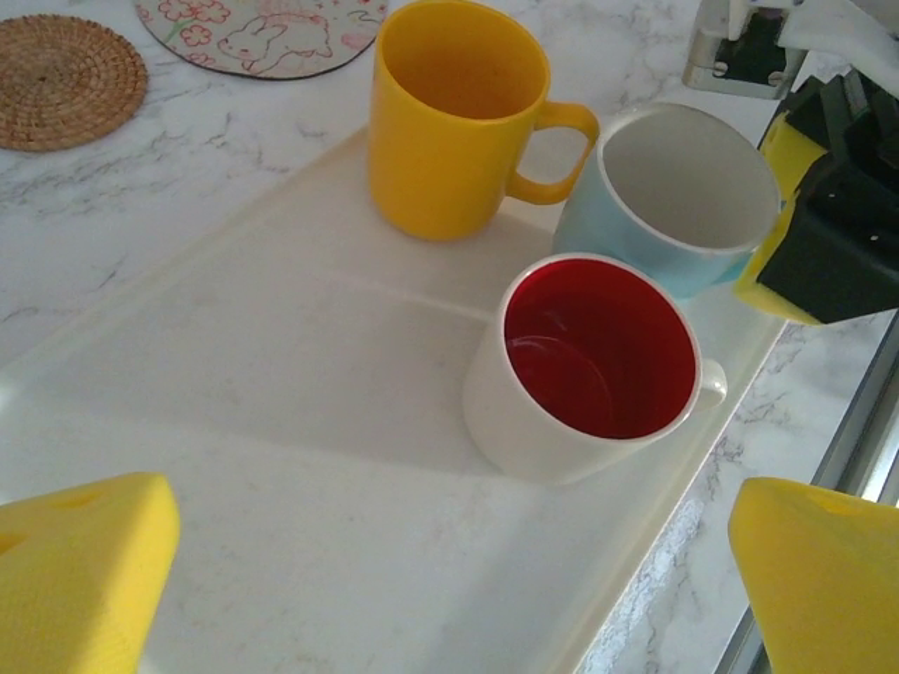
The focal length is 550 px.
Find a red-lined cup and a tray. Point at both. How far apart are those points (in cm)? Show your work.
Red-lined cup: pixel (587, 371), depth: about 28.6 cm
Tray: pixel (283, 371), depth: about 27.2 cm
Difference in the image plane: about 15.4 cm
Depth difference = 28.6 - 27.2 = 1.4 cm
Distance = sqrt(difference in the image plane^2 + depth difference^2) = sqrt(15.4^2 + 1.4^2) = 15.5 cm
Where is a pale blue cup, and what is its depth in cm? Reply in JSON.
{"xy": [676, 197], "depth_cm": 26.8}
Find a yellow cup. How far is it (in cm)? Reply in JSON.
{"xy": [444, 73], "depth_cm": 29.5}
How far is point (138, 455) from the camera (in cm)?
24.3
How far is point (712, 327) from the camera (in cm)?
32.5
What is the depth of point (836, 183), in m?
0.194
